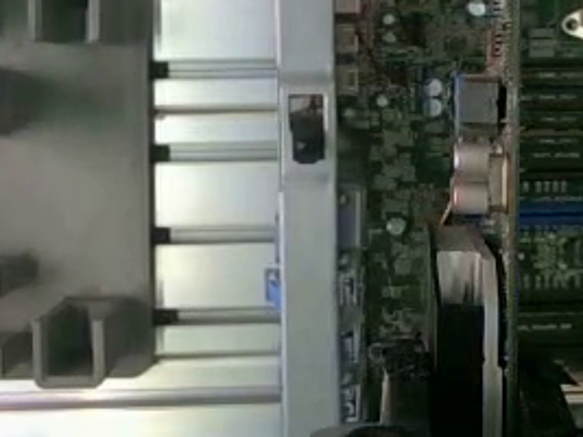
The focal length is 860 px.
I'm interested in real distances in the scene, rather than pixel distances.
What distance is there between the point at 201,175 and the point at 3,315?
113 mm

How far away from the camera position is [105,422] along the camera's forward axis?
45.2cm

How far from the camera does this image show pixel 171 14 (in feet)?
1.370

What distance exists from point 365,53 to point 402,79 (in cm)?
2.1

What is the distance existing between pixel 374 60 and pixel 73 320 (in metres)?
0.183

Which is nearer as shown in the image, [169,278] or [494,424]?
[494,424]

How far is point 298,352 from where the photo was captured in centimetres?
25.9

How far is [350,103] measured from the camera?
0.389 metres

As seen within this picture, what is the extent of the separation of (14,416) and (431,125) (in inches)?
9.74

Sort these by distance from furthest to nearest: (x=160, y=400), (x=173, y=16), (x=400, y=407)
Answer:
1. (x=160, y=400)
2. (x=173, y=16)
3. (x=400, y=407)

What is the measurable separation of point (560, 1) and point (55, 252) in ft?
0.874

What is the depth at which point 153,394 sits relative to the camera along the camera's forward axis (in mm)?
447

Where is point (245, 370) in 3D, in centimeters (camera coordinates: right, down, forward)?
(-2.1, 7.3, 44.0)

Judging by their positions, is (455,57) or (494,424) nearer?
(494,424)

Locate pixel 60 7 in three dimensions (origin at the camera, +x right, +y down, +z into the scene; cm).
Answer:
(-10.1, -9.3, 38.9)

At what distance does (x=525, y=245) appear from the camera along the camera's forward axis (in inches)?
15.54

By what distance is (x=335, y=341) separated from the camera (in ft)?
0.843

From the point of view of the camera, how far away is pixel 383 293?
406 millimetres

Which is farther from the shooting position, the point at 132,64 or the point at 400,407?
the point at 132,64

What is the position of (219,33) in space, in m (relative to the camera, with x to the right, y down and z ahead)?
(-0.034, -0.089, 0.416)

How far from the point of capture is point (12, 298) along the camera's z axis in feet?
1.441

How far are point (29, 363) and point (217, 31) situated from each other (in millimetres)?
178

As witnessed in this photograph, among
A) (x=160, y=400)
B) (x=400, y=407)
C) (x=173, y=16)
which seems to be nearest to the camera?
(x=400, y=407)
